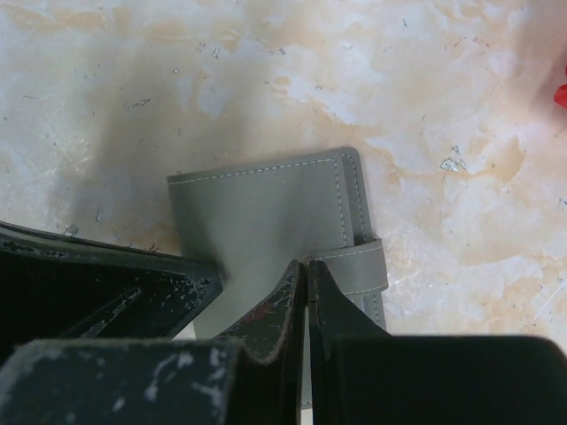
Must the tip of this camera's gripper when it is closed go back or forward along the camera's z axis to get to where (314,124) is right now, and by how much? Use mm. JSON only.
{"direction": "forward", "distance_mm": 21}

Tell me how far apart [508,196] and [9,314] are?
0.188 m

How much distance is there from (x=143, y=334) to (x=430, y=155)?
0.447ft

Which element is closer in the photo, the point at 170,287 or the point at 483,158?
the point at 170,287

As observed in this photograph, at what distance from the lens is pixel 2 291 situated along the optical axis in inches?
4.02

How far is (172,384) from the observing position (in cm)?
3.2

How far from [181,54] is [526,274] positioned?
0.609 ft

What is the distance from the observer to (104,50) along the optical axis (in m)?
0.171

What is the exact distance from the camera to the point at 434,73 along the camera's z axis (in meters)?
0.165

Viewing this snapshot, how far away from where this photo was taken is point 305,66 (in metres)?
0.168

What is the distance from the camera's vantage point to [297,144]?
0.170 metres

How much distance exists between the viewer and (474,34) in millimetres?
163

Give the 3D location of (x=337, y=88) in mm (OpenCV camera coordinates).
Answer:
(24, -55, 168)

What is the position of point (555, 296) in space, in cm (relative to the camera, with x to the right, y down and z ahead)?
(12.9, 4.0, 16.8)

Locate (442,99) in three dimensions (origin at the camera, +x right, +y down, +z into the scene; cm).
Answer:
(7.1, -5.1, 16.6)

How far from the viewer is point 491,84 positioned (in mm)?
164

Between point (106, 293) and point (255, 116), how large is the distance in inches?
3.63

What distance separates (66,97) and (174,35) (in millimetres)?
54

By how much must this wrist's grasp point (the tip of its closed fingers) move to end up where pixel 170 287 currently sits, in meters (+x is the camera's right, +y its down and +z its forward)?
(-0.050, 0.005, -0.008)

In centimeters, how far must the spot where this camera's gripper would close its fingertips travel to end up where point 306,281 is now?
2.5

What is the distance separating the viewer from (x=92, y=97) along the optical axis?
0.173m

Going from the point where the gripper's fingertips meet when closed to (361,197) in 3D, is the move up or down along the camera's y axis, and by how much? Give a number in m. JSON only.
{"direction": "up", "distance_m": 0.028}

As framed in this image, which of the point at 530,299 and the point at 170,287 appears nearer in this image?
the point at 170,287
